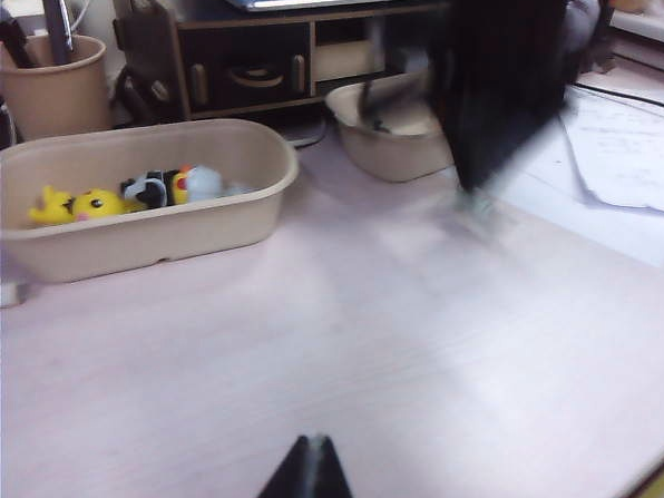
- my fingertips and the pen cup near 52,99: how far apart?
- Approximately 33.3 cm
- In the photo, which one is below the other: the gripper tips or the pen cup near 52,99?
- The gripper tips
